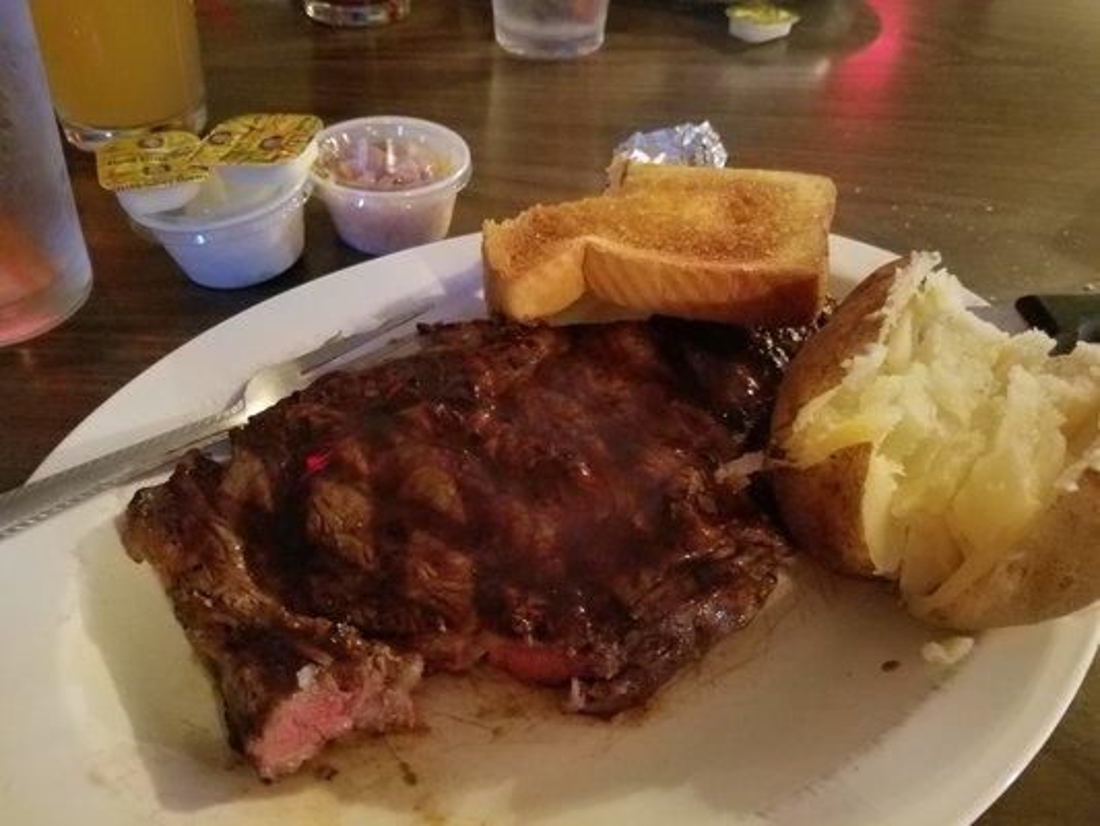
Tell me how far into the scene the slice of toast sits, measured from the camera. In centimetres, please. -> about 61.3 cm
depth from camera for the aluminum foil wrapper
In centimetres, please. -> about 75.1 cm
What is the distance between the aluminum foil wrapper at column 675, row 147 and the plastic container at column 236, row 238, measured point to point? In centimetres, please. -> about 20.5 cm
